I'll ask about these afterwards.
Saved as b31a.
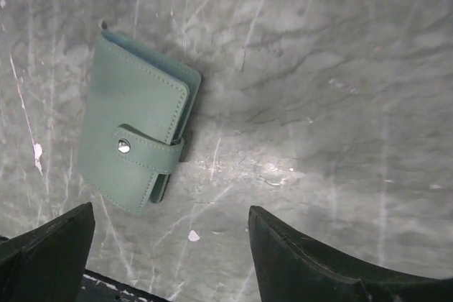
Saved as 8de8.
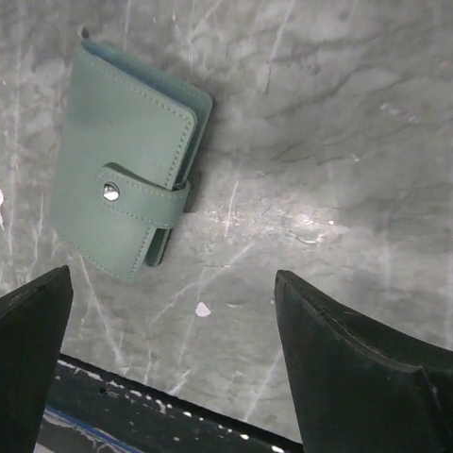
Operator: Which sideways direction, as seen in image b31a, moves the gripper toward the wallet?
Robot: Left
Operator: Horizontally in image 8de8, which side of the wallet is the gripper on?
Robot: Right
